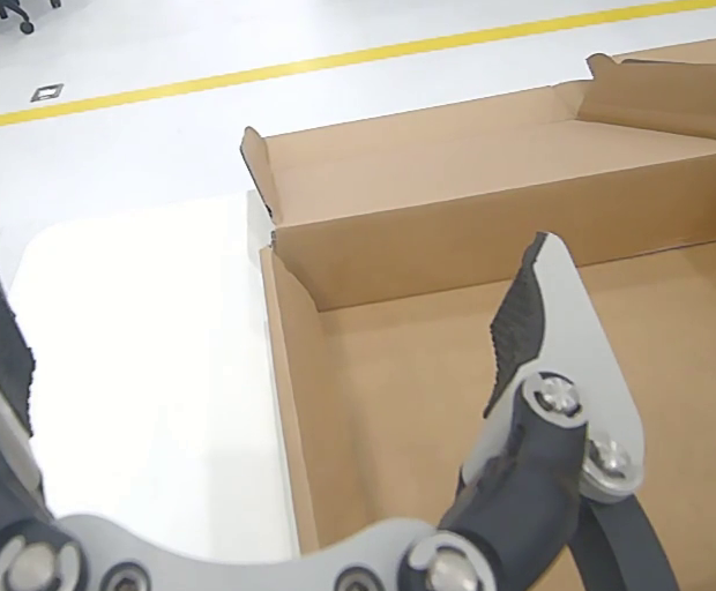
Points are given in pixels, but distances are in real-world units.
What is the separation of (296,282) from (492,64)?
1.810 metres

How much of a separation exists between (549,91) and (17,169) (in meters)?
1.700

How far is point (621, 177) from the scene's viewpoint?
0.375 meters

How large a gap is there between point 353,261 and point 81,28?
8.791ft

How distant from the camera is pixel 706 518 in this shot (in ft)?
0.978

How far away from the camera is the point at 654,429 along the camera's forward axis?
328 mm

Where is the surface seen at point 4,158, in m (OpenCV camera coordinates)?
(-1.211, -0.455, 1.672)

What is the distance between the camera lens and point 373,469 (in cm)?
31.3

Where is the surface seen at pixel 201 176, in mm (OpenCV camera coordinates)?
(-459, -351, 1582)

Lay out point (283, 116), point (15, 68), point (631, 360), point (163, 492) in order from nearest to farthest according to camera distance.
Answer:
point (163, 492), point (631, 360), point (283, 116), point (15, 68)

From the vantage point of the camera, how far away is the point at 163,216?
1.521 feet

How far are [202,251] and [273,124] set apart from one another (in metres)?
1.407

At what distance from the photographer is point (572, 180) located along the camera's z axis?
0.370m

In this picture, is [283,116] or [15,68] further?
[15,68]

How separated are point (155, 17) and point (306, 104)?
45.35 inches

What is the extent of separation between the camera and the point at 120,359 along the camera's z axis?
37.1 centimetres

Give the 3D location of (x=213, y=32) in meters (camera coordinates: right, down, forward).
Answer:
(-0.604, -1.129, 2.197)

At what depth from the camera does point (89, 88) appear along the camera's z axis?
1.955 m

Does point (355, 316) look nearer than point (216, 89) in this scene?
Yes

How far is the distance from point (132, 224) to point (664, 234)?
39.8cm

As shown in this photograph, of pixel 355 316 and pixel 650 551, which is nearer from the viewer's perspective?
pixel 650 551

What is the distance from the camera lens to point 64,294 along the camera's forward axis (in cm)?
40.4

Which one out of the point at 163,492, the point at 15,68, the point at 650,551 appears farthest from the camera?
the point at 15,68
